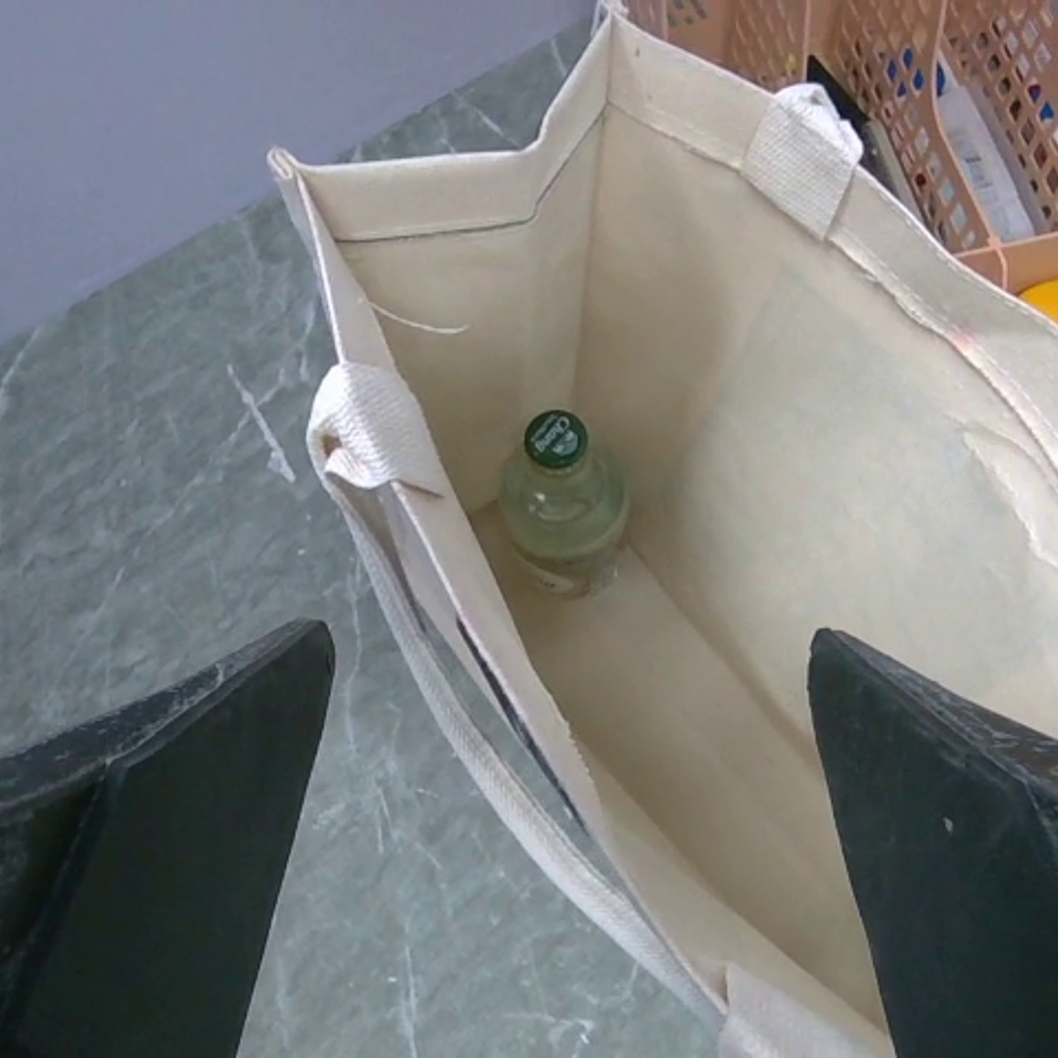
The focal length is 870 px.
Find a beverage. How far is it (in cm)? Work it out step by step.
Pixel: (565, 505)
Edge pixels: (501, 503), (627, 503)
Size in the image = 627 − 501 = 126 px
Real size ≈ 6.0 cm
Distance from the camera = focal length × real size / size in the image = 870 × 6.0 / 126 = 41.4 cm
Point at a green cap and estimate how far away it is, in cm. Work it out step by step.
Pixel: (556, 439)
Edge pixels: (525, 439), (587, 439)
Size in the image = 587 − 525 = 62 px
Real size ≈ 2.6 cm
Distance from the camera = focal length × real size / size in the image = 870 × 2.6 / 62 = 36.5 cm
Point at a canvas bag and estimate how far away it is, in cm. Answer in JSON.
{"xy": [869, 450], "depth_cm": 32.6}
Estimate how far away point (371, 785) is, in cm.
48.5
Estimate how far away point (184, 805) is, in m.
0.095
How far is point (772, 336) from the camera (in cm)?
34.2
